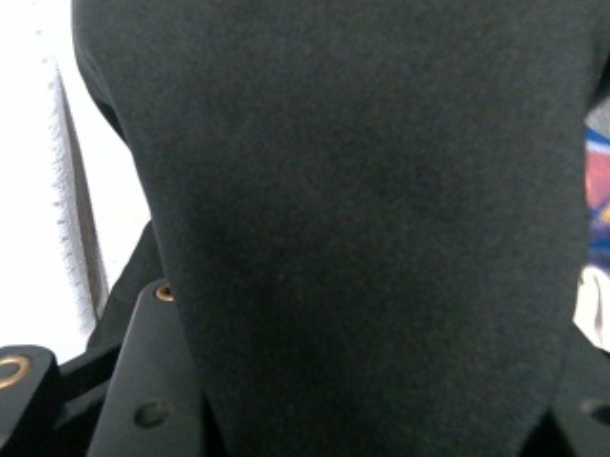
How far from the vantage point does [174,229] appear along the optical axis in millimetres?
62

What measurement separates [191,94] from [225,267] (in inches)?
1.04

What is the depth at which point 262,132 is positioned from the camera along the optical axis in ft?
0.194

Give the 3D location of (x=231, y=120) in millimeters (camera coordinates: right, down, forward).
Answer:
(-11, -16, 60)

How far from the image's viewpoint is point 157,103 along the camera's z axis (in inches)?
2.45

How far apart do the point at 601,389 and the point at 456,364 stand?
0.026 meters

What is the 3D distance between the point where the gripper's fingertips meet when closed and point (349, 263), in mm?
57

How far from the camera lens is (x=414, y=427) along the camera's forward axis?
5.6 cm

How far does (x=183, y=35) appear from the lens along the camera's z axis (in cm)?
6.2

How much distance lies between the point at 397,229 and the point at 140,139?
0.041m

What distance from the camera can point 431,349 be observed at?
0.056 m

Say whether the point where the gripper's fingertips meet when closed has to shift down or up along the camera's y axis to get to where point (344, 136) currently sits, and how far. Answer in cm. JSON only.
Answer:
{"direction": "up", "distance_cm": 2.0}

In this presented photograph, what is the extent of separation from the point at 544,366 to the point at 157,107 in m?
0.066

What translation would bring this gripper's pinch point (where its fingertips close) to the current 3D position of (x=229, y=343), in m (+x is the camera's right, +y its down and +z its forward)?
(-0.017, 0.009, -0.053)

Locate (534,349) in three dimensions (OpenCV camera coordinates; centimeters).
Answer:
(3.0, 1.6, 5.5)

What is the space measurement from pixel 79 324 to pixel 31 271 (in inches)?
1.15

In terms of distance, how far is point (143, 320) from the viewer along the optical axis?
0.075 metres

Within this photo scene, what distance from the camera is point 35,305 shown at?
0.543ft

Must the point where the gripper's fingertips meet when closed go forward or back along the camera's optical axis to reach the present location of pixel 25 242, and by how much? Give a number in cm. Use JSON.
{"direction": "forward", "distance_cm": 5.3}

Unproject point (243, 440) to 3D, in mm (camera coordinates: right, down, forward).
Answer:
(-9, 30, 58)

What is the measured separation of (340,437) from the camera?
0.057 m

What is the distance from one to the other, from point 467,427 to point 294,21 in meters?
0.061
